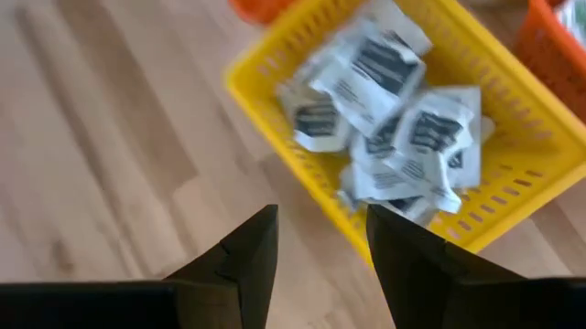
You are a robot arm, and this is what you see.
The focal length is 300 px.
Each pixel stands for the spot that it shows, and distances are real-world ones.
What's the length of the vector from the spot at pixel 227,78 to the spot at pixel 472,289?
Somewhere around 15.0 cm.
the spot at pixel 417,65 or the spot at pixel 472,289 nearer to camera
I'd say the spot at pixel 472,289.
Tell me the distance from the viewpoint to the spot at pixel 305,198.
21.3 cm from the camera.
